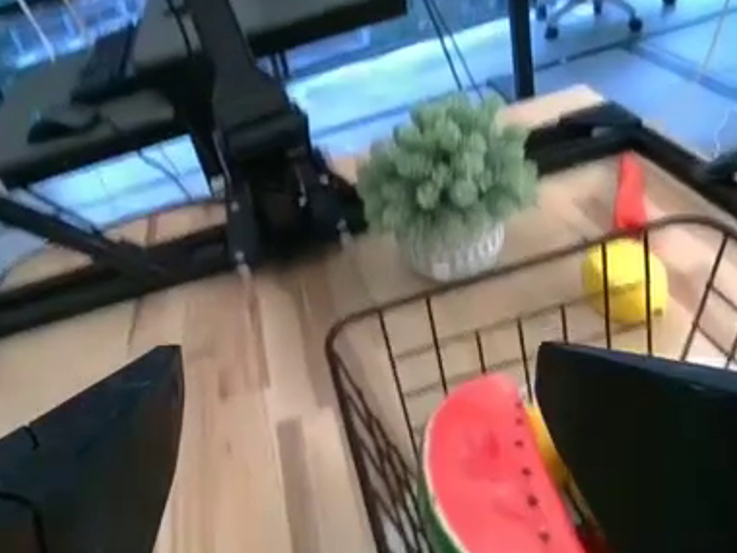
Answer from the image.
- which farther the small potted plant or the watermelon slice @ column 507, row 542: the small potted plant
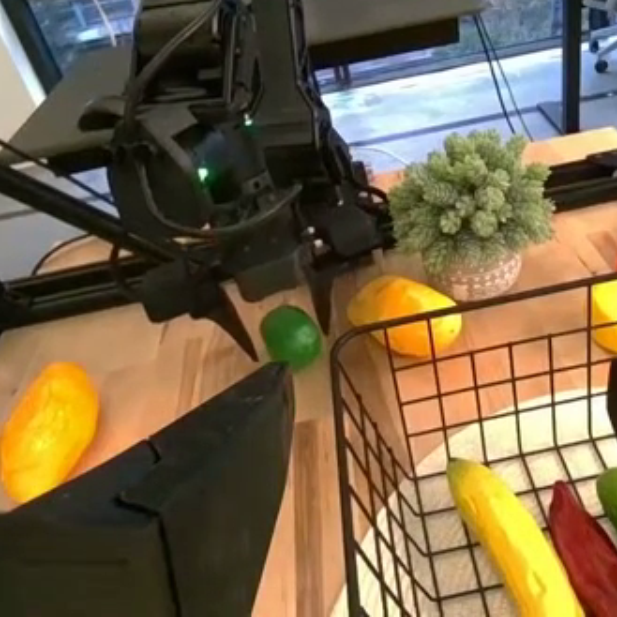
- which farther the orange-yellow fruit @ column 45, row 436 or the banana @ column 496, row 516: the orange-yellow fruit
